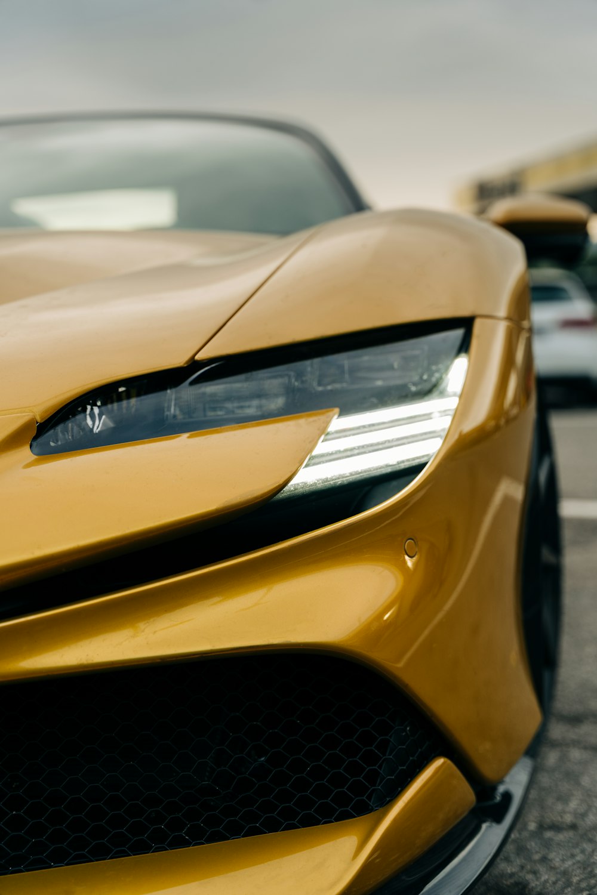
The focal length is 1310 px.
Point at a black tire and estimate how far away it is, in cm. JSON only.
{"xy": [543, 565], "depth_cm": 211.3}
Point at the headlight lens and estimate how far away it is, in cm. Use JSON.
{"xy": [289, 385], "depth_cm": 165.7}
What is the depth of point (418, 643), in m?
1.56
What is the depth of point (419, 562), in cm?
158.5
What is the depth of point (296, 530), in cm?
154.5
